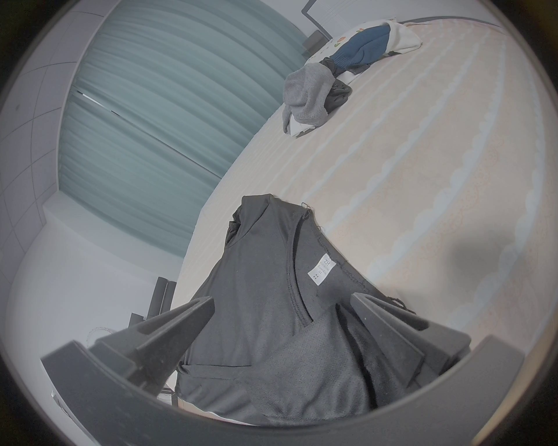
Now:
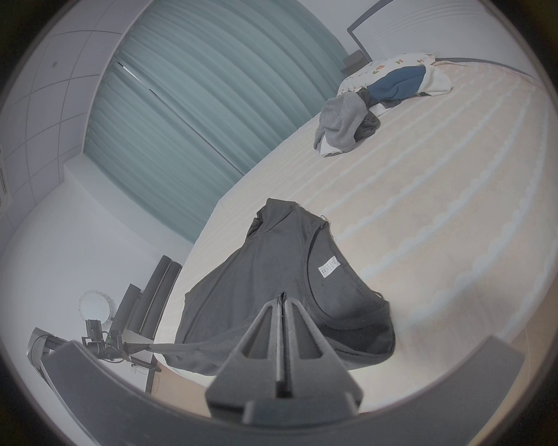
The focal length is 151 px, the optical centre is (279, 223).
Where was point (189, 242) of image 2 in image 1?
[181, 258]
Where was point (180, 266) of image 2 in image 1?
[175, 285]
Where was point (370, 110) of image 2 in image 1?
[338, 78]
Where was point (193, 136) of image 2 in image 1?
[163, 149]
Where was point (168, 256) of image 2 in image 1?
[163, 277]
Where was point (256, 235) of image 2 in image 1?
[235, 241]
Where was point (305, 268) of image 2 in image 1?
[293, 275]
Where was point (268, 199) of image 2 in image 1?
[243, 198]
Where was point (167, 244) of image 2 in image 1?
[161, 265]
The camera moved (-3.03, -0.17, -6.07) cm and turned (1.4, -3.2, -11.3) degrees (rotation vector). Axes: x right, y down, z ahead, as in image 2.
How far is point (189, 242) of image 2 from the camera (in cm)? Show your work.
In image 1: (181, 258)
Lens distortion: too large to triangulate
Depth by eye ≈ 253.0 cm
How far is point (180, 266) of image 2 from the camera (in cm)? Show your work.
In image 1: (175, 285)
Lens distortion: too large to triangulate
Depth by eye ≈ 214.8 cm
